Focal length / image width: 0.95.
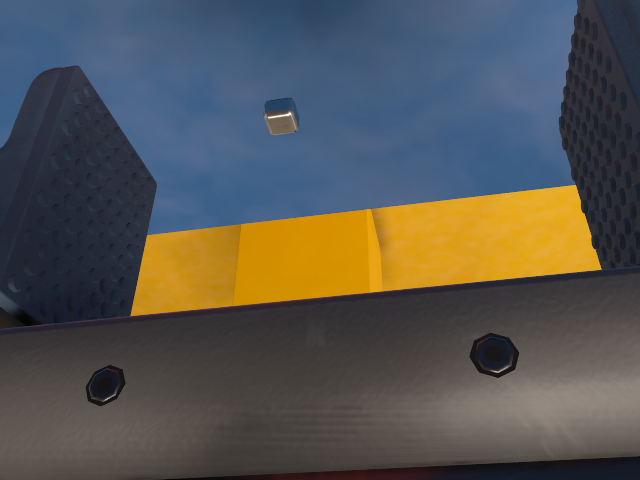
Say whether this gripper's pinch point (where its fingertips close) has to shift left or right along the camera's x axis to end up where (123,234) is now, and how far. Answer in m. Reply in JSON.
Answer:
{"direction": "left", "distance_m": 0.044}

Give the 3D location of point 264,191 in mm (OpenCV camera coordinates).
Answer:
(-28, -25, 309)

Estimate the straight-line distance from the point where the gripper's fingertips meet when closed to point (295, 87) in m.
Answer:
0.13

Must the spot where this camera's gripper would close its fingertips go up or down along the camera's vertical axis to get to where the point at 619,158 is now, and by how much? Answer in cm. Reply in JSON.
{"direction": "down", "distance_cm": 1.7}

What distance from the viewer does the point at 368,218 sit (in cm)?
148.7

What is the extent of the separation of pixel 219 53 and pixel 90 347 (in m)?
0.19

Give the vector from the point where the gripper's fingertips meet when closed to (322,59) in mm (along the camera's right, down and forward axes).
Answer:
(-1, -42, 114)

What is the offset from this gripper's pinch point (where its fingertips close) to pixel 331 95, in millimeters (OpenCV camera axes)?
(2, -31, 129)

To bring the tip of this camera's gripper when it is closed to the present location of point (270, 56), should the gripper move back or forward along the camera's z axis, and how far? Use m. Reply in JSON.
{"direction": "forward", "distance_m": 0.113}

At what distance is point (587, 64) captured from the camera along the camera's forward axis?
0.351ft

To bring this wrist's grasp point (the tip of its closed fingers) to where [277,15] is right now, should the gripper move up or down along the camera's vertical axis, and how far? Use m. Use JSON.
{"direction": "up", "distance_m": 0.053}

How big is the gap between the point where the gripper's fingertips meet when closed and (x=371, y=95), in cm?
13.4

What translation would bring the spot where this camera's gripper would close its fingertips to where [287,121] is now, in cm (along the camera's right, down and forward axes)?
(-1.3, -0.7, 6.4)

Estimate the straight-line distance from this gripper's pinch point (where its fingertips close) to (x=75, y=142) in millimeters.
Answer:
52

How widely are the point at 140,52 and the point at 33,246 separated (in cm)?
16.0

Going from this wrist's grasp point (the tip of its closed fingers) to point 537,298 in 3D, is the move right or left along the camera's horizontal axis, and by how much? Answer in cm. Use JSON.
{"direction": "right", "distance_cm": 2.1}

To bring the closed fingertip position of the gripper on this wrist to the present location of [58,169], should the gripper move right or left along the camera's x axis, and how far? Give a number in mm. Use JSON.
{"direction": "left", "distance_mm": 49}

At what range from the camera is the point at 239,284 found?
143.0cm

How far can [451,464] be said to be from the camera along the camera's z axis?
0.189 ft
